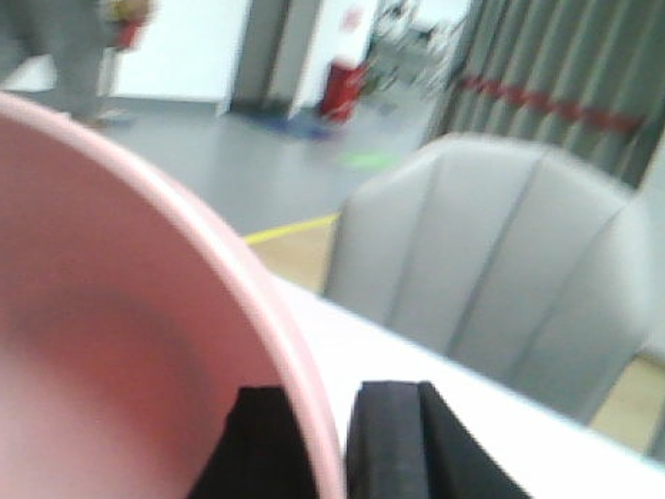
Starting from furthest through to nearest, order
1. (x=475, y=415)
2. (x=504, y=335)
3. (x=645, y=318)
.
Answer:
1. (x=504, y=335)
2. (x=645, y=318)
3. (x=475, y=415)

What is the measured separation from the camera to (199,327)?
0.450 feet

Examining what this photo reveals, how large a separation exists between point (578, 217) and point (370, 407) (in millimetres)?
981

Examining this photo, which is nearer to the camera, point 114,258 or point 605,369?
point 114,258

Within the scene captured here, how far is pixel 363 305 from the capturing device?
1085mm

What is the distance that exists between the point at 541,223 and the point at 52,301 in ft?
3.178

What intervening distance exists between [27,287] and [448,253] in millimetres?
964

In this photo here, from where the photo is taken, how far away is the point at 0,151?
11.4cm

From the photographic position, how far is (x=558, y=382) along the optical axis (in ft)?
3.185

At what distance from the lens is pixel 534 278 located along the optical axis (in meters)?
1.029

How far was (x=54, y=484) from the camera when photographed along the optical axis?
0.156 m

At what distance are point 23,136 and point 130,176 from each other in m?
0.027

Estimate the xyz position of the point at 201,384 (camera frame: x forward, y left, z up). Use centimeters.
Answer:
(14.3, 2.7, -2.8)

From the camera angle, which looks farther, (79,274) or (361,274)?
(361,274)

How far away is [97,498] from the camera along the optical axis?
155 mm

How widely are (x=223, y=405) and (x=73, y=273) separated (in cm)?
4.1

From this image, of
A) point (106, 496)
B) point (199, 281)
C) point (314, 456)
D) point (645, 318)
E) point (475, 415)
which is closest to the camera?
point (314, 456)

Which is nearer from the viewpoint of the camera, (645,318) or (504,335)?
(645,318)

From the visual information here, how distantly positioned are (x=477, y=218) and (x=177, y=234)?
981mm

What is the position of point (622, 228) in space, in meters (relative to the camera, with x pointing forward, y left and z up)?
(0.983, -0.401, 0.029)

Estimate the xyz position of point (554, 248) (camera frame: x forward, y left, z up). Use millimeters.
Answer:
(1020, -319, 1)

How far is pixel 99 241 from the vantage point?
0.444ft

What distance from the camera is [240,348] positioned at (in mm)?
131
